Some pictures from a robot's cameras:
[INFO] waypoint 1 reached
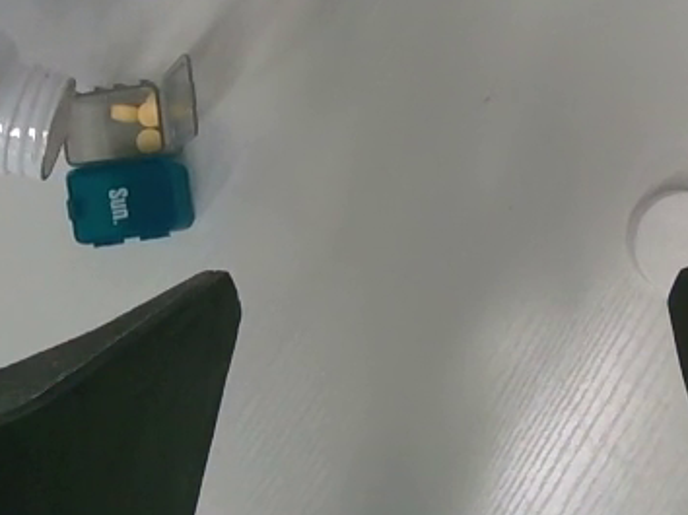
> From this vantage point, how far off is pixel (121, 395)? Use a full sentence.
From the viewpoint of this photo, pixel (121, 395) is 0.11m away.
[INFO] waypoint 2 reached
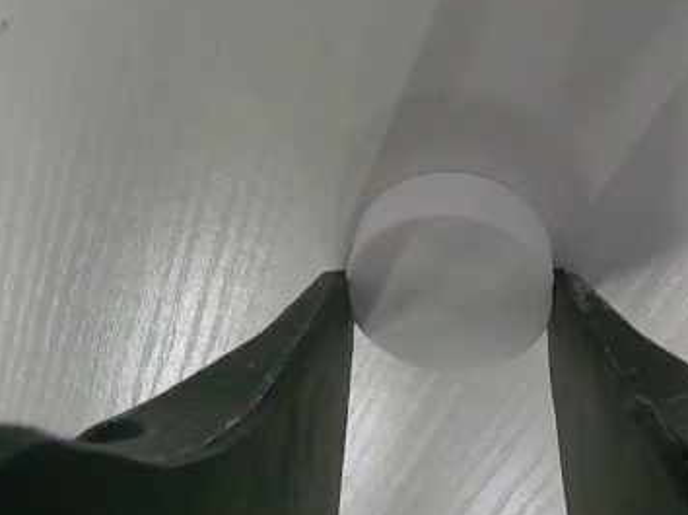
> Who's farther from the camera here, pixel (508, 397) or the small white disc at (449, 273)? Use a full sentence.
From the camera's viewpoint, the farther of pixel (508, 397) and the small white disc at (449, 273) is pixel (508, 397).
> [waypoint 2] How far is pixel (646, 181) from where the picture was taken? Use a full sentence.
Pixel (646, 181) sits 0.13m from the camera.
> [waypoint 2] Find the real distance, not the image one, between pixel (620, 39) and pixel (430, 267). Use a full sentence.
The Euclidean distance from pixel (620, 39) to pixel (430, 267) measures 0.05m.
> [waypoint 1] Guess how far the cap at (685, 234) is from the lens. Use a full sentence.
The camera sees the cap at (685, 234) at a depth of 0.27m.
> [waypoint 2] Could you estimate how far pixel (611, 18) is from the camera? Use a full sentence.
In camera coordinates, pixel (611, 18) has a depth of 0.11m.
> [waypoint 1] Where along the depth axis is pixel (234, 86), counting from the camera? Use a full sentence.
Looking through the camera, pixel (234, 86) is about 0.30m away.
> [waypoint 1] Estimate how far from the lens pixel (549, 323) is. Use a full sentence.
Pixel (549, 323) lies at roughly 0.28m from the camera.
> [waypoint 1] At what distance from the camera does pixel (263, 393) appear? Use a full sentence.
Pixel (263, 393) is at a depth of 0.31m.
